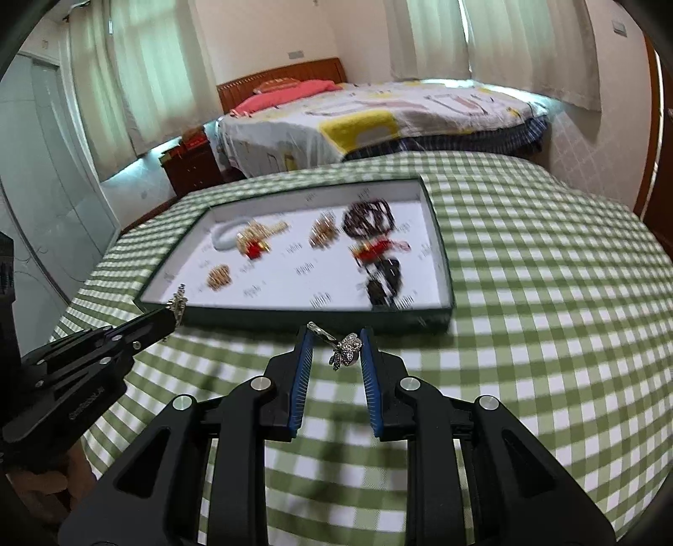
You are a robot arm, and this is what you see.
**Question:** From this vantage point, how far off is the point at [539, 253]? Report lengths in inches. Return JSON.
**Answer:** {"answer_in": 8.6}

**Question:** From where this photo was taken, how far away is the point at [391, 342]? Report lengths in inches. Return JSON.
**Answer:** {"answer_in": 7.4}

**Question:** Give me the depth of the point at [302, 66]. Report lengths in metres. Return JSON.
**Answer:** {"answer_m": 2.060}

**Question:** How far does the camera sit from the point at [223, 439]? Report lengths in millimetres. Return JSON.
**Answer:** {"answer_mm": 53}

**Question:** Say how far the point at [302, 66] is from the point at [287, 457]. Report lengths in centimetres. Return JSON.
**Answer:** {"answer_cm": 298.2}

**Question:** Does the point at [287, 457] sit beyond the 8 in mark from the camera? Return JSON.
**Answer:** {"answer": false}

